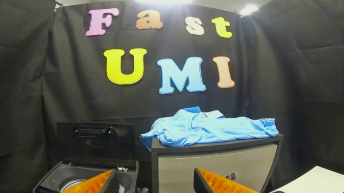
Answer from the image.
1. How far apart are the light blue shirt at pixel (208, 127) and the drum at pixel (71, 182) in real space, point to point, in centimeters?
61.9
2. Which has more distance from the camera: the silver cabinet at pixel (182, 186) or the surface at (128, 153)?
surface at (128, 153)
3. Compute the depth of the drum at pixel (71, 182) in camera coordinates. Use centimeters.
48.8
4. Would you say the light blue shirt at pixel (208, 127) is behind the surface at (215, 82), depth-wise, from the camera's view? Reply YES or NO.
NO.
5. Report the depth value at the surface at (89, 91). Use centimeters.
102.0
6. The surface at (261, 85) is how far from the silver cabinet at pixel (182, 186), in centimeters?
113.3
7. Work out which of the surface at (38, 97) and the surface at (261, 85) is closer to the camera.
surface at (38, 97)
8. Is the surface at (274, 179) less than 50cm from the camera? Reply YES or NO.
NO.
